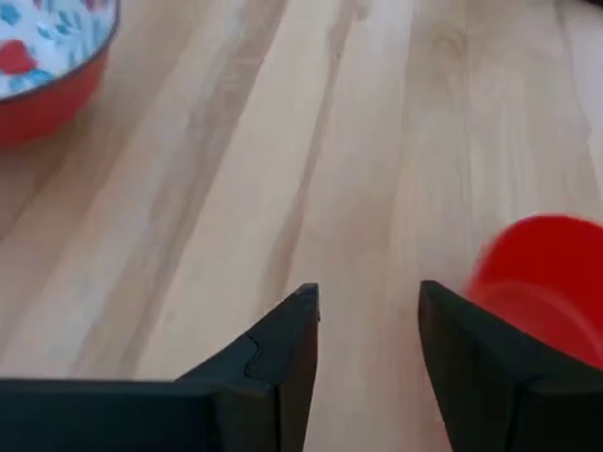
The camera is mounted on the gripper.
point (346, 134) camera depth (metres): 0.237
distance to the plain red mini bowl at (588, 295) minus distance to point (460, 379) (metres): 0.108
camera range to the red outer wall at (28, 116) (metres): 0.156
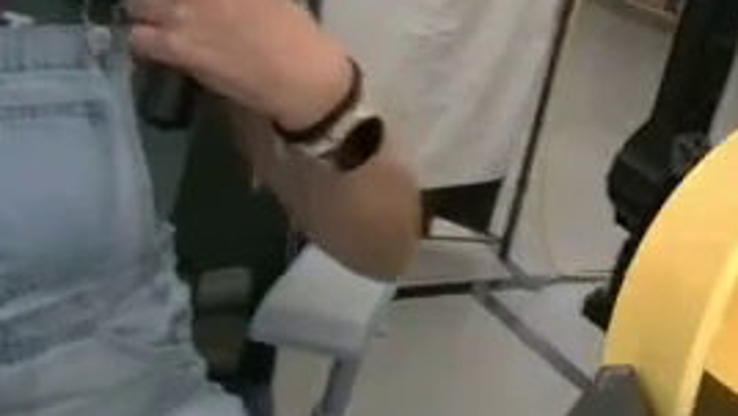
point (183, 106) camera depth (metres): 0.570
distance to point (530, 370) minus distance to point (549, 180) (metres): -1.138
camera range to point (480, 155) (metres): 2.775
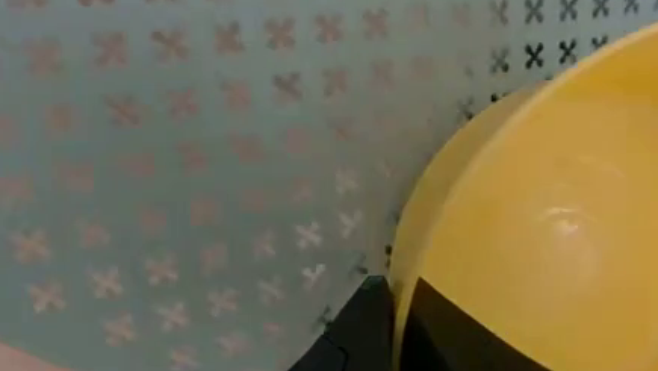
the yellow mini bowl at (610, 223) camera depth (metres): 0.142
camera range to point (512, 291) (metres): 0.142
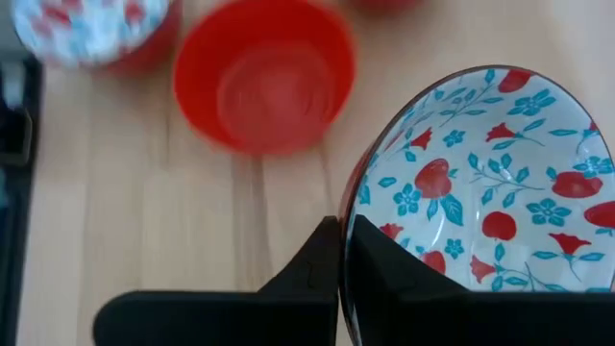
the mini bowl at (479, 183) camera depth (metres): 0.152
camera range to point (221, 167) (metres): 0.230
